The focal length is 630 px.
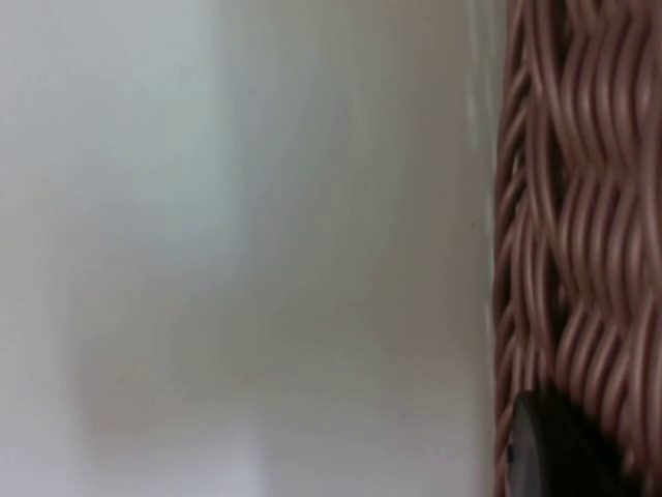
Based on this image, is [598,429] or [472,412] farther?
[472,412]

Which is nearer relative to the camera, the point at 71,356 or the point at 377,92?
the point at 71,356

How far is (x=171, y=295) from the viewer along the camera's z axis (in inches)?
4.70

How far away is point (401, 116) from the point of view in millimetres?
138

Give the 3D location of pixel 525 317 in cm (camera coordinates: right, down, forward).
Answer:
(3.3, 1.0, 11.0)

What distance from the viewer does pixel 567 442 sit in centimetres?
9.3

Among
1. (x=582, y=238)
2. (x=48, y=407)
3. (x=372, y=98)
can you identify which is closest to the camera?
(x=582, y=238)

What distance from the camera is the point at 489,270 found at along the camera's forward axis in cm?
14.5

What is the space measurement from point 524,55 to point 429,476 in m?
0.10

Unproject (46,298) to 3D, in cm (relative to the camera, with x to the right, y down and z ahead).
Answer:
(-5.0, 0.7, 11.0)

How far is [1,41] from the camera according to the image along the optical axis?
103mm

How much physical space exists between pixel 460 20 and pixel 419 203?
40 millimetres

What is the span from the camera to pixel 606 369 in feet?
0.29

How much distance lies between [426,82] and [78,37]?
0.230ft

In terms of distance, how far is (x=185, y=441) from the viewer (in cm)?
12.3

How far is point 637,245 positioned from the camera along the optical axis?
0.08 m

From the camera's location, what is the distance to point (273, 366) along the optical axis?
13.0 cm

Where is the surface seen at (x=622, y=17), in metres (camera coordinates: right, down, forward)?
(0.038, -0.032, 0.084)

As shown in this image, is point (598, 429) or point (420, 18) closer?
point (598, 429)

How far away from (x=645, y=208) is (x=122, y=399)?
9.2 centimetres

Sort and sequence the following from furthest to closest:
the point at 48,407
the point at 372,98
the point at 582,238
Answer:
the point at 372,98, the point at 48,407, the point at 582,238

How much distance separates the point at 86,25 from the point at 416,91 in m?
0.07

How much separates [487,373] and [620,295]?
0.238 ft
